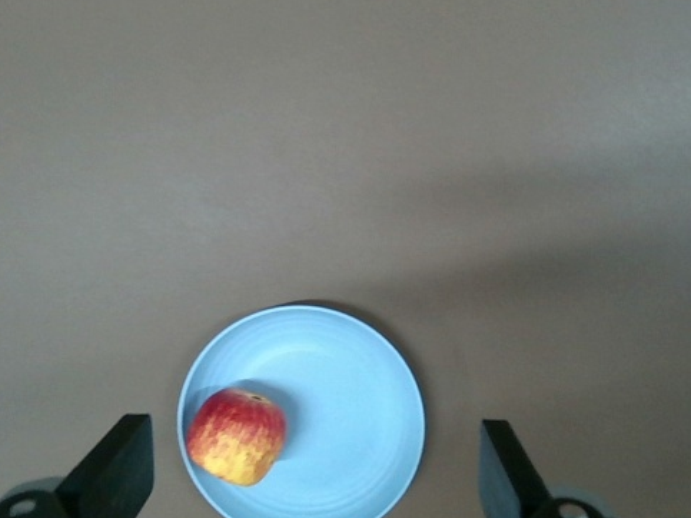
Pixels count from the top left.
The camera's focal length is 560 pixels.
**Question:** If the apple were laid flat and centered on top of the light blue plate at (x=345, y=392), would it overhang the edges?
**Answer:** no

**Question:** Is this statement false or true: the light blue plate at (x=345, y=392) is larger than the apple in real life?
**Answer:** true

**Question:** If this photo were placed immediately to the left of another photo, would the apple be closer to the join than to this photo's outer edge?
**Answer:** no

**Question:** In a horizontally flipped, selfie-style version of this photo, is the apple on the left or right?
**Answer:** right

